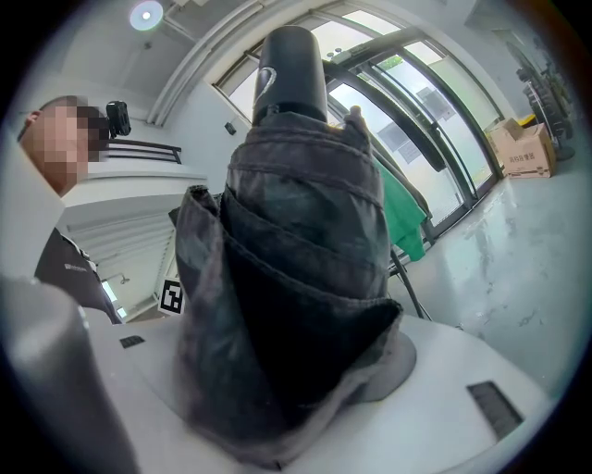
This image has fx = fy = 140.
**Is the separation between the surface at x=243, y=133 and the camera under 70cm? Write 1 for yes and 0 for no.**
0

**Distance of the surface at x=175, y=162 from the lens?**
181cm, roughly.

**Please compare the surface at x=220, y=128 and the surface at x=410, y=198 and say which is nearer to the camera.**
Pretty sure it's the surface at x=410, y=198.

